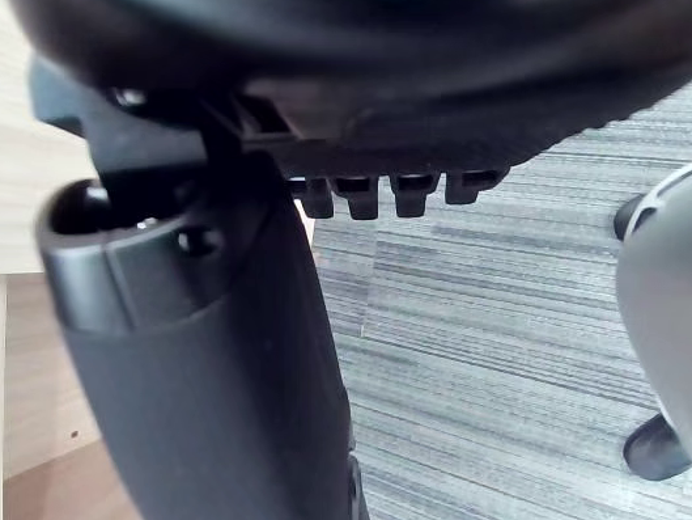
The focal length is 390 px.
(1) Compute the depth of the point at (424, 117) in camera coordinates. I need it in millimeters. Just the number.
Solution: 58
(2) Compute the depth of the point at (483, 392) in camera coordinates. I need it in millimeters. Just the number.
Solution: 596
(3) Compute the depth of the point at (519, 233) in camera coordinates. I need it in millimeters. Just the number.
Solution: 568
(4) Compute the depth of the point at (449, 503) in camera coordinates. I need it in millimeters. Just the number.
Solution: 621
